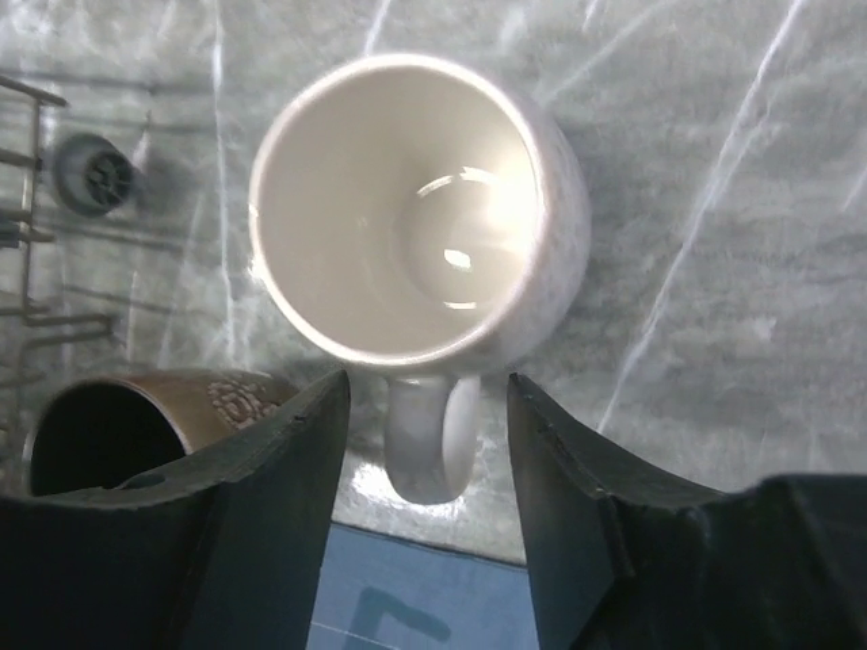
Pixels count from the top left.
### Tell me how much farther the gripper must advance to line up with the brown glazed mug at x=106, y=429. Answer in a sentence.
It's 5 mm.

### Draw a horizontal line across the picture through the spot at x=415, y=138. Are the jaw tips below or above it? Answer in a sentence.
In the picture, the jaw tips are below the spot at x=415, y=138.

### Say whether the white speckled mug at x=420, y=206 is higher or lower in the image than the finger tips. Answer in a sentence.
The white speckled mug at x=420, y=206 is higher in the image.

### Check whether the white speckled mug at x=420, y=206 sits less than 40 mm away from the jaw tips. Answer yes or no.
no

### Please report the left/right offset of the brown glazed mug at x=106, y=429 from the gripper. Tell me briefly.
About 110 mm to the left, I think.

